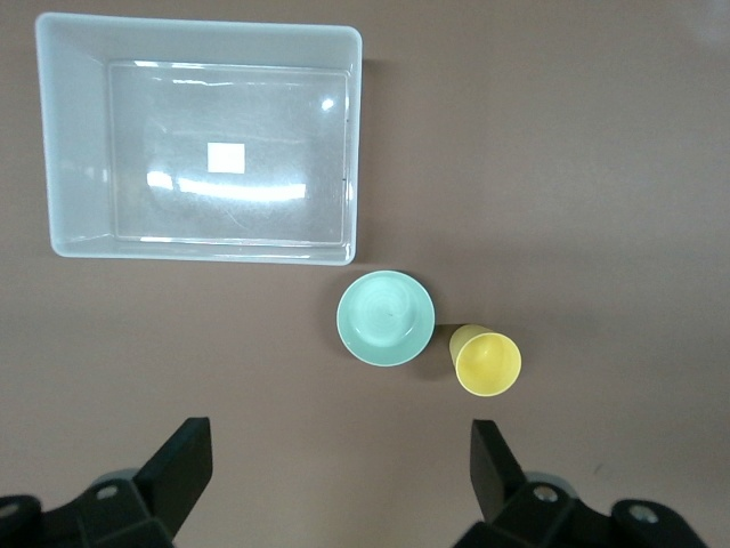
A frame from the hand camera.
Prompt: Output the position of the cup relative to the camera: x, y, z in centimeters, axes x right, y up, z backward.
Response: [14.7, -10.1, -54.7]

